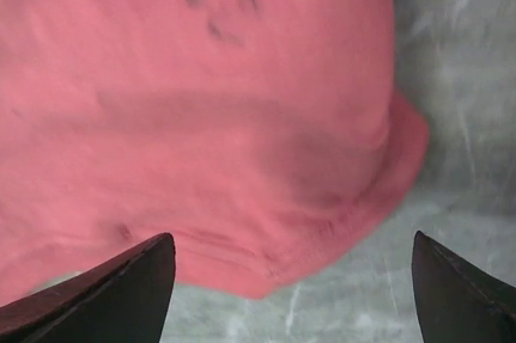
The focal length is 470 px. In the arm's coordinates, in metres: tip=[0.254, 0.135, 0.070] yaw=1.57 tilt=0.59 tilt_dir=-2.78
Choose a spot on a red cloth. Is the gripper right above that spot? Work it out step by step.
Red cloth: at (139, 71)
Spot straight below the gripper: (323, 195)
Error right in the image ≈ -0.072 m
Error up in the image ≈ 0.049 m
Image right, in the arm's axes = (cos(yaw), sin(yaw)) = (cos(1.57), sin(1.57)) = (0.001, 1.000)
Image up, in the arm's axes = (-sin(yaw), cos(yaw)) = (-1.000, 0.001)
Move = error right × image right + error up × image up = -0.072 × (0.001, 1.000) + 0.049 × (-1.000, 0.001) = (-0.049, -0.072) m
New position = tip + move = (0.254, 0.135) + (-0.049, -0.072) = (0.205, 0.063) m
Distance to move = √((-0.049)² + (-0.072)²) = 0.087 m
Lined up (within 0.02 m)? 0.087 ≥ 0.02, so no
